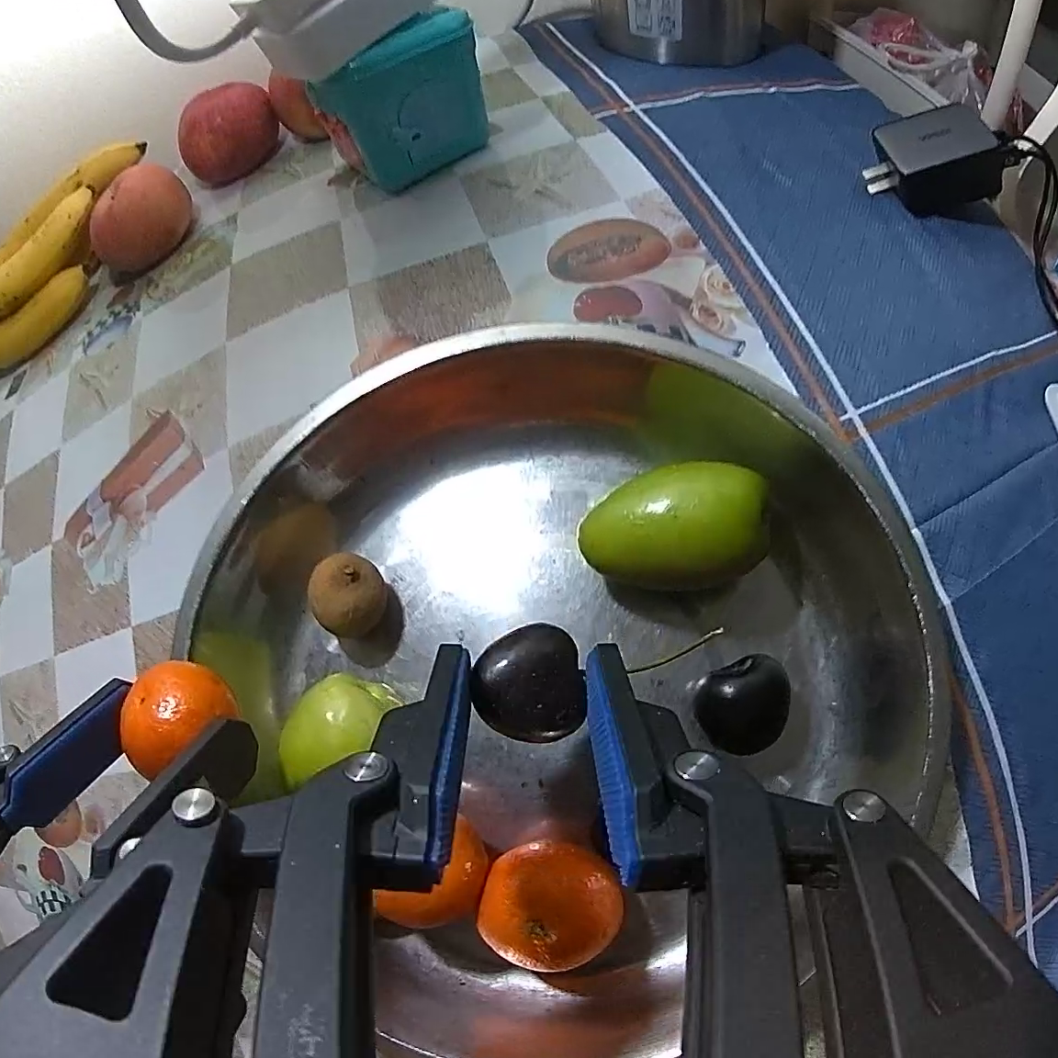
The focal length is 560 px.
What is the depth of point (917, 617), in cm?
12.6
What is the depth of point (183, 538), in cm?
20.9
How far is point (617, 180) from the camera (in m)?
0.24
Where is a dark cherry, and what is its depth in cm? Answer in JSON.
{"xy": [530, 682], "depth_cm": 11.8}
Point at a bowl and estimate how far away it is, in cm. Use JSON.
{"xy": [866, 490], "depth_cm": 13.9}
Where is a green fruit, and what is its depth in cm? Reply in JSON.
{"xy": [332, 726], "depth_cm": 14.0}
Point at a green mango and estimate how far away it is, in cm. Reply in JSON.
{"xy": [674, 524], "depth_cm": 14.6}
